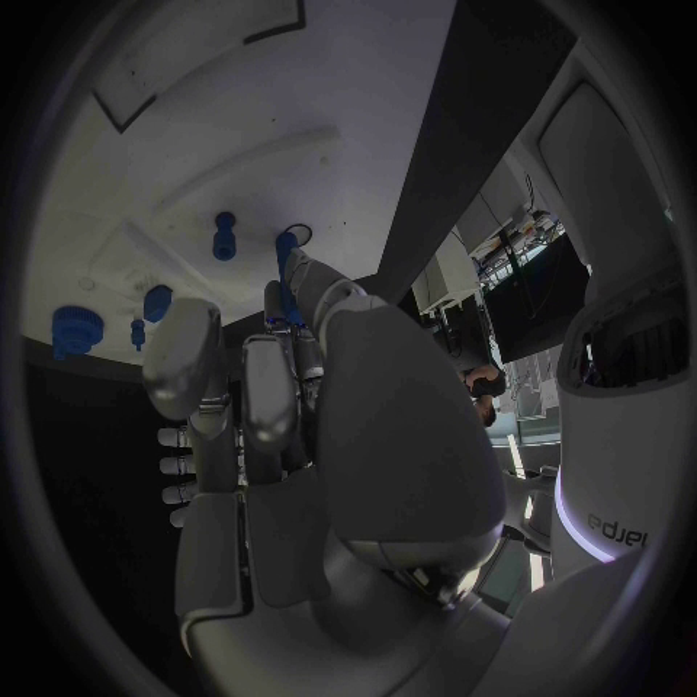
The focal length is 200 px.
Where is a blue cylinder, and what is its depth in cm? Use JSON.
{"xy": [224, 240], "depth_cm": 8.8}
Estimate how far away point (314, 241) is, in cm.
14.6
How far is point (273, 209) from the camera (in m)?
0.103
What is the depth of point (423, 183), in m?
0.127
